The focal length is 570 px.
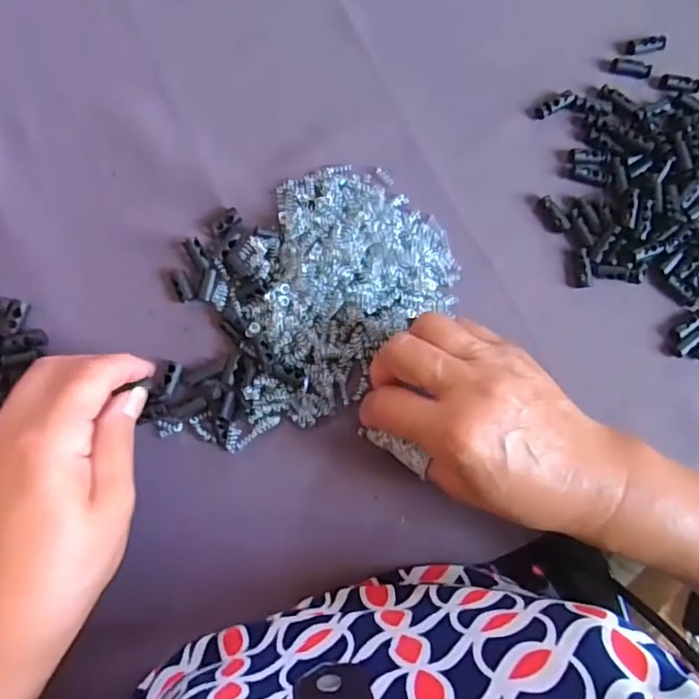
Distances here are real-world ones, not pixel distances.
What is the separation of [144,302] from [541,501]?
0.771 feet

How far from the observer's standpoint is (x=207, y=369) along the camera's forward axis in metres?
0.321

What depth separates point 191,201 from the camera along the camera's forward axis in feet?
1.078

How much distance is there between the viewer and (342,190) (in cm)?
33.1

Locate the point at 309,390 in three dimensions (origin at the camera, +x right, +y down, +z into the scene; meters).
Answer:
(-0.023, 0.023, 0.325)

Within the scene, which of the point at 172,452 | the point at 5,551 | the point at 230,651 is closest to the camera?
the point at 5,551

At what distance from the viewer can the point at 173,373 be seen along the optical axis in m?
0.315

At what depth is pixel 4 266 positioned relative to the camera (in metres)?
0.313

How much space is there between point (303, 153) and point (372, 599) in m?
0.252

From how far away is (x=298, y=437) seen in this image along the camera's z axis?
0.325 metres

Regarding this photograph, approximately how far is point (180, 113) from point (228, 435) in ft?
0.620

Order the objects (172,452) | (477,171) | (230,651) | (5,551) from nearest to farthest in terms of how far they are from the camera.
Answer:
(5,551) → (230,651) → (172,452) → (477,171)

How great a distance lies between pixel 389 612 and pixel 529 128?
29.4 centimetres

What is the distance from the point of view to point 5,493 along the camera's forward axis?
22.0 cm

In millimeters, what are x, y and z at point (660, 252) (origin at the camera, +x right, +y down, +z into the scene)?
(191, -60, 348)

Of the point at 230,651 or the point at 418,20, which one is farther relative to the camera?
the point at 418,20

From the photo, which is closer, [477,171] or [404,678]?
[404,678]

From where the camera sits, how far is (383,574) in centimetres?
32.0

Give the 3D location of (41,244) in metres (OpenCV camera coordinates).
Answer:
(-0.172, -0.059, 0.317)

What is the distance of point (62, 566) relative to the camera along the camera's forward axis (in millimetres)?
228

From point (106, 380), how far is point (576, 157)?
304 mm

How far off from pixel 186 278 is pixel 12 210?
10.3 cm
